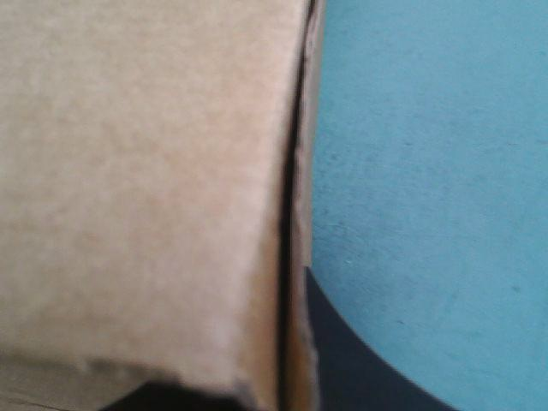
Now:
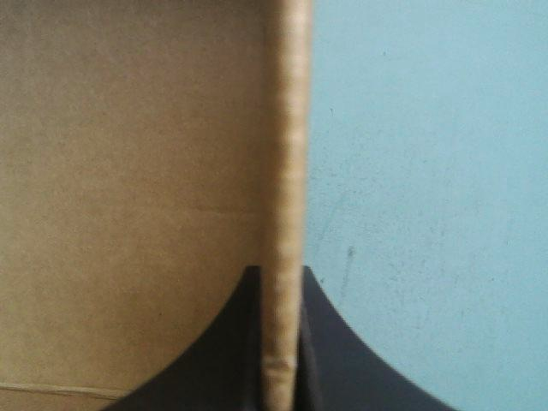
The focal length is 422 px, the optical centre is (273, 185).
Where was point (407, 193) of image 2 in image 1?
out of view
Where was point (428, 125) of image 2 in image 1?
out of view
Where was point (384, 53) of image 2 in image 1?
out of view
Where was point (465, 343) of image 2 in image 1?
out of view
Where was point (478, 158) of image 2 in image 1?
out of view
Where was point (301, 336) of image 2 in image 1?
on the gripper
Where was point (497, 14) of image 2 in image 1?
out of view
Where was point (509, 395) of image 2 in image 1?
out of view
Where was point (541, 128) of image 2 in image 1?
out of view
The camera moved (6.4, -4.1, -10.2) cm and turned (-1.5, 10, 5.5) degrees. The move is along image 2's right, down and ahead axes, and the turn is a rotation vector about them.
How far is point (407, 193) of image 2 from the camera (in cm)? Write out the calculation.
In image 1: out of view, so can't triangulate
Depth ~ 41.5 cm
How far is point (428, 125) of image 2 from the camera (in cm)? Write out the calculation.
In image 1: out of view, so can't triangulate
Depth ~ 43.5 cm
